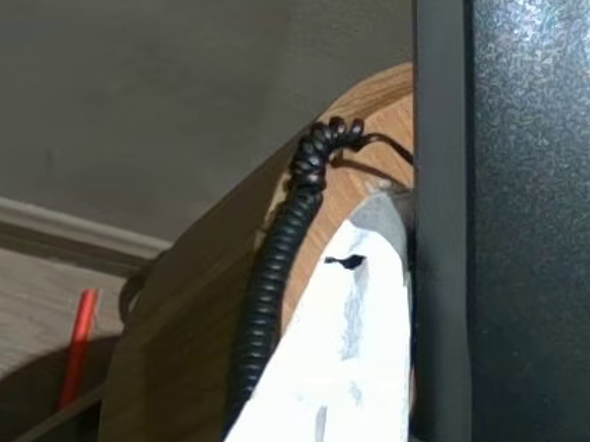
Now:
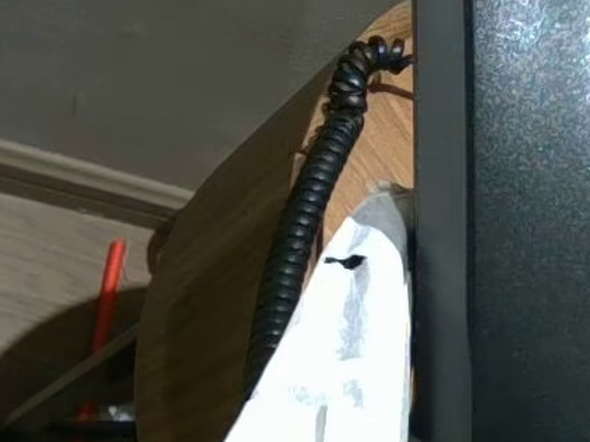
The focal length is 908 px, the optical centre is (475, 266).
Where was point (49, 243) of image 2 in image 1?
[20, 292]
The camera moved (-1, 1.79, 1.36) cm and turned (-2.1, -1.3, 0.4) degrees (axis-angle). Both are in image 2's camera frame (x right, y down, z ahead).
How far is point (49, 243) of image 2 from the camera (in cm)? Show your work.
Same point in image 1: (20, 292)
Lens distortion: small
Without the rotation = (20, 292) rotated by (2.1, 1.3, -0.4) degrees = (46, 262)
Shift in y = 262 − 243 = 19 px
Pixels from centre = 262 − 266 = -4 px
Depth = (focal length × move down − pixels from centre × move ahead) ÷ shift = (908 × 1.79 − (-4) × 1.36) ÷ 19 = (1625.32 − (-5.44)) ÷ 19 = 1630.76 ÷ 19 = 85.8 cm
